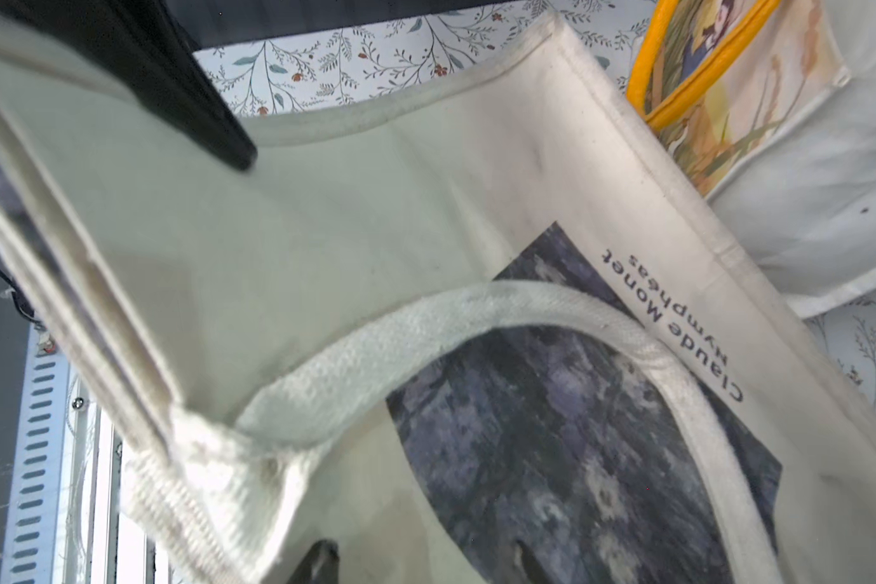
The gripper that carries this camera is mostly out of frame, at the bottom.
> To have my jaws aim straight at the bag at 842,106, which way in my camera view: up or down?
Up.
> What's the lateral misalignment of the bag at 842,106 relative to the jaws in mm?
Right by 191 mm.
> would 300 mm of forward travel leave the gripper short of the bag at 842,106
No.
